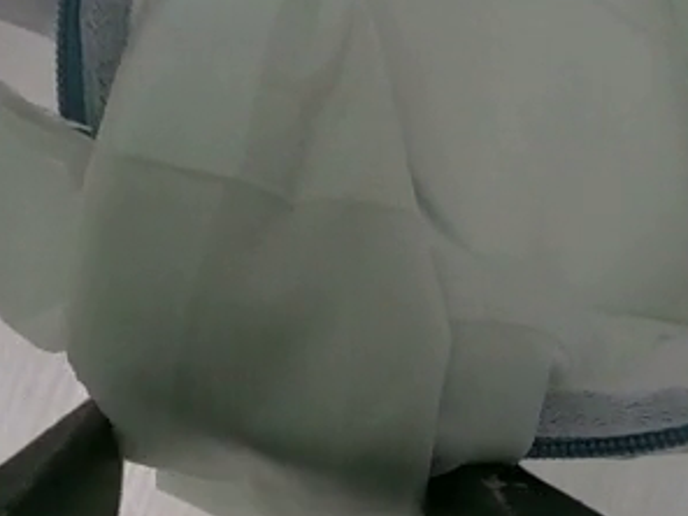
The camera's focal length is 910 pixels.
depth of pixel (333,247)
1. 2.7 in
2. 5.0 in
2
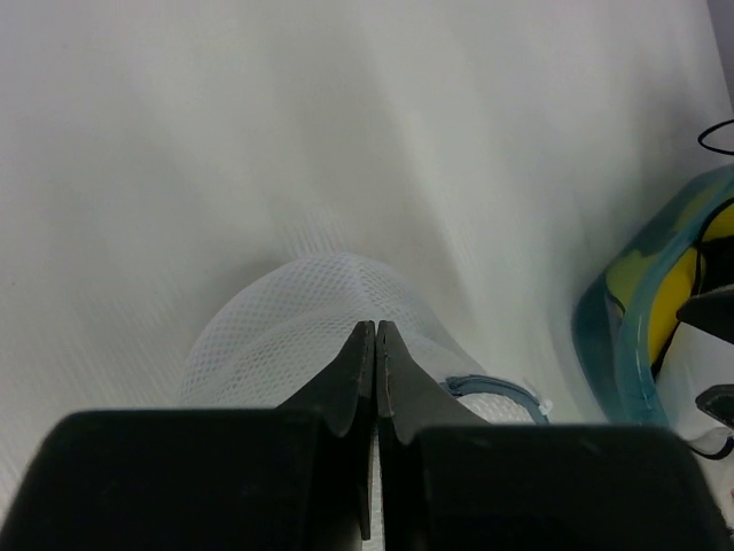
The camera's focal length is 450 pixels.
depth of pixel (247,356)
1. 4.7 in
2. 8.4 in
2
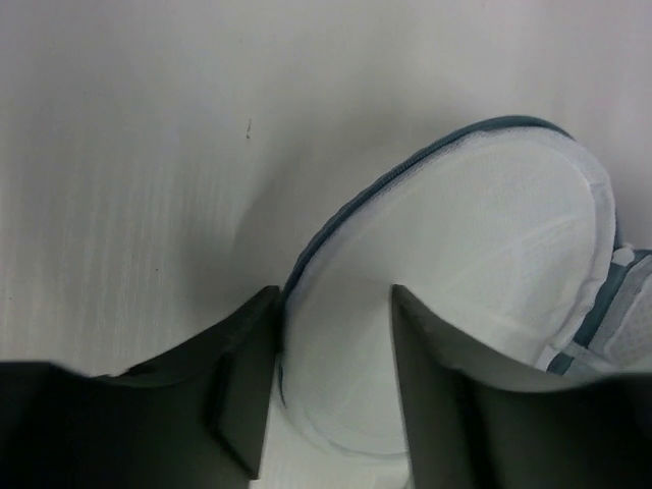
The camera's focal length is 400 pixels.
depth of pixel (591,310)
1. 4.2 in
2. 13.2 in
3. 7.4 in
3
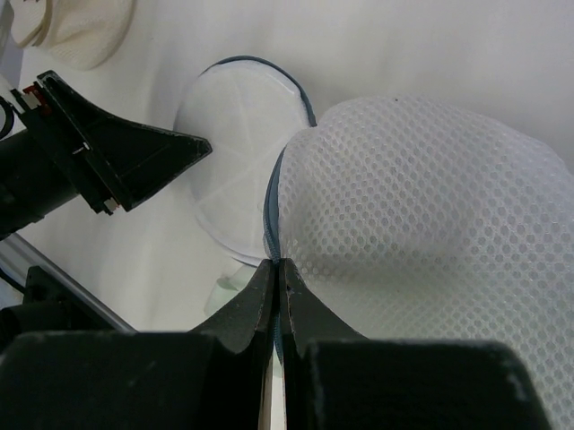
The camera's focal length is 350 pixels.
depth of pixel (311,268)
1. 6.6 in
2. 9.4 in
1
